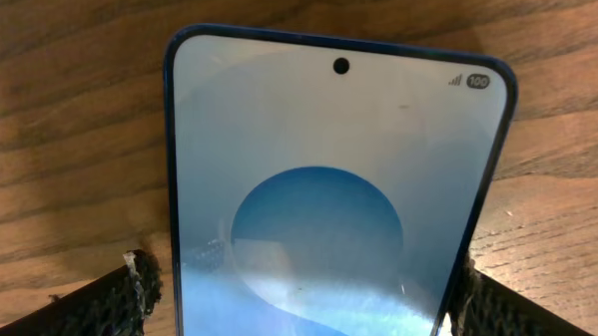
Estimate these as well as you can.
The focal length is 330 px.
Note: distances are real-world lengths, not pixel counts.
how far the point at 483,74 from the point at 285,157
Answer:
Best guess: 4.8 centimetres.
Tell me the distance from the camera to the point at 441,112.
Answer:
Somewhere near 7.3 centimetres.
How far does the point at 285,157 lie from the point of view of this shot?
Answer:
I'd say 7.8 centimetres.
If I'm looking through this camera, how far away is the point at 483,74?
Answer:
The point at 483,74 sits about 7.0 centimetres away.
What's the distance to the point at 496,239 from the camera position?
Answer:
The depth is 8.9 centimetres.
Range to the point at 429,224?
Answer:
The camera is 8.4 centimetres from the point at 429,224.
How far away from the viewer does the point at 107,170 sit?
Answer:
About 8.8 centimetres from the camera.
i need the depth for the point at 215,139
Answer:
Roughly 7.7 centimetres from the viewpoint.
